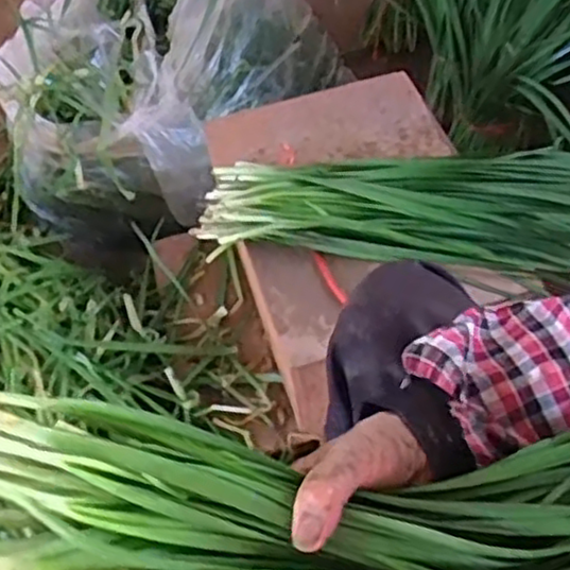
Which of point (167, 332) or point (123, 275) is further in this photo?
point (123, 275)

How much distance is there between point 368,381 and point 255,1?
77.1 cm

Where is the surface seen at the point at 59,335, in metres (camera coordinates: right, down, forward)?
(-0.231, 0.053, 0.806)

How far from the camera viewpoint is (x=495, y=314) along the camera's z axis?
1.533 feet

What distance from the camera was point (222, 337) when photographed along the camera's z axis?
856 mm

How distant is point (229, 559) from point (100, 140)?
2.227 feet

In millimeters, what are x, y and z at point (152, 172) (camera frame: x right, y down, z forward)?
(-161, -139, 938)

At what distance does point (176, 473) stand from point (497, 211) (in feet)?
1.60

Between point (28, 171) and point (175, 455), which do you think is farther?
point (28, 171)

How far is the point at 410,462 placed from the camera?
1.271 ft

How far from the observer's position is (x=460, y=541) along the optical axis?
0.35 meters

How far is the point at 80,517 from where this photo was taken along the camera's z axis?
1.149 feet

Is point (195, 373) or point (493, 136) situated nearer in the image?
point (195, 373)

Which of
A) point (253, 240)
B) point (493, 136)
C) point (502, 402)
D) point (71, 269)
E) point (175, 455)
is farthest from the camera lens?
point (493, 136)

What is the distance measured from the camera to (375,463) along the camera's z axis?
1.220 feet

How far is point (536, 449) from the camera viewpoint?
38.0cm

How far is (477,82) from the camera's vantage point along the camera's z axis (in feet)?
3.38

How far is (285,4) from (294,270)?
60.1cm

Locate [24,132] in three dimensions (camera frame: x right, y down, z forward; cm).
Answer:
(-31.4, -18.7, 94.5)

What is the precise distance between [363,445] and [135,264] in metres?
0.73

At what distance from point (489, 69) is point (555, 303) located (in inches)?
24.81

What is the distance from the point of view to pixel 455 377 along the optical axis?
40.2 centimetres

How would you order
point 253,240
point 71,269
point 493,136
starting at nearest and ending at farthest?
point 253,240
point 71,269
point 493,136
